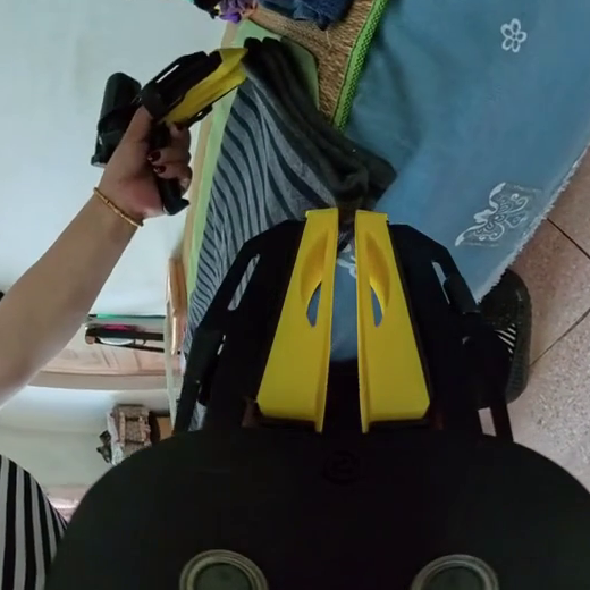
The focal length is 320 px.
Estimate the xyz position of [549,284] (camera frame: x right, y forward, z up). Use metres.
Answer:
(0.805, 0.823, -0.006)

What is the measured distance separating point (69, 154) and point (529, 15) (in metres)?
2.127

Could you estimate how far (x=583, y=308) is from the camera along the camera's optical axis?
0.725m

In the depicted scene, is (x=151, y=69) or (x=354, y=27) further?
(x=151, y=69)

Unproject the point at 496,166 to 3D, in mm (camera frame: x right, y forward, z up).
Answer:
(277, 358, 169)

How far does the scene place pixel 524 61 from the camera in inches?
9.42

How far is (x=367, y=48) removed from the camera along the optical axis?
0.848ft

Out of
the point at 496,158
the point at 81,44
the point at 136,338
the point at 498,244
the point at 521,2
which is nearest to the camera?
the point at 521,2

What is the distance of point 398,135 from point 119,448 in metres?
4.423

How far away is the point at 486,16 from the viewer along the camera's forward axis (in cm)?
20.6

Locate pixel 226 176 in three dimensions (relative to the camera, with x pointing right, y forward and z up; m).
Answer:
(-0.160, 0.680, 0.257)

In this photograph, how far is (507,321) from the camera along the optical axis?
0.899m

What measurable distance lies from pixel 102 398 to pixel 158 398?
734 millimetres

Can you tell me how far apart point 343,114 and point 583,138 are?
17.50 inches

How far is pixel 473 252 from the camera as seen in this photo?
515 mm

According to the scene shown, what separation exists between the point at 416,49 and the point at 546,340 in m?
1.018

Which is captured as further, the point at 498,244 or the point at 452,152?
the point at 498,244

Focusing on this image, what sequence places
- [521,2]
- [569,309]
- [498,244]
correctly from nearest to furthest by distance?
[521,2] < [498,244] < [569,309]

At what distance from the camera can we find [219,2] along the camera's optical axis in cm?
57.7

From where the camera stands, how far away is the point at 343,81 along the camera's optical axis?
302 millimetres

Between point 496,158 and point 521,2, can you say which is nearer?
point 521,2

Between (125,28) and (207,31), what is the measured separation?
42.8cm

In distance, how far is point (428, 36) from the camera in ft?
0.772
